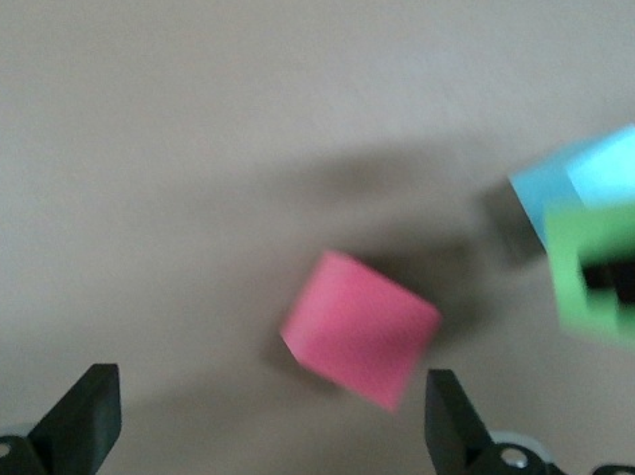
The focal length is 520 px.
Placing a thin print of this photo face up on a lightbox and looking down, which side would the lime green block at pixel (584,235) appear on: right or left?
Right.

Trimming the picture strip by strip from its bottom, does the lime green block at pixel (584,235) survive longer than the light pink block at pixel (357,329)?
Yes.

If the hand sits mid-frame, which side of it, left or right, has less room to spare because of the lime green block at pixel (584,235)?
Right.

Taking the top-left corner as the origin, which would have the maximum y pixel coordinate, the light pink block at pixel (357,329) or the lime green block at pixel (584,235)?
The light pink block.

